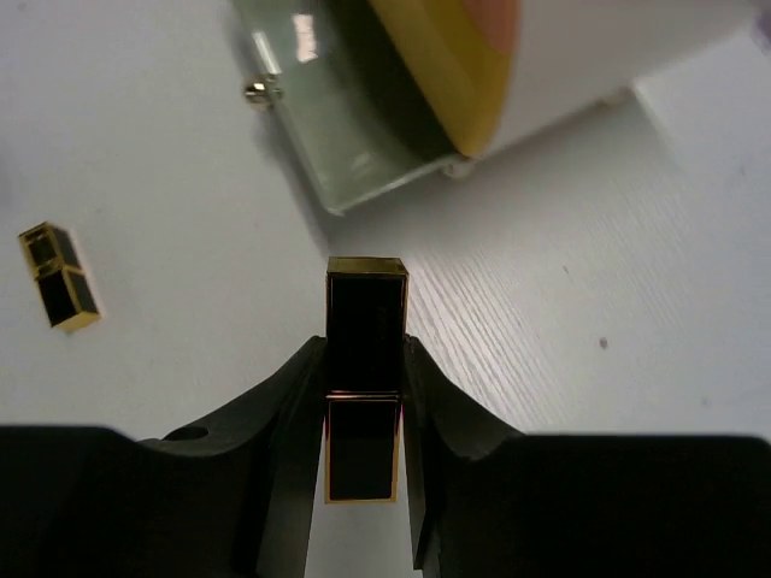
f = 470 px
The picture puts the metal knob at x=260, y=93 at a depth of 29.2 centimeters.
The metal knob at x=260, y=93 is roughly 2.1 centimeters across.
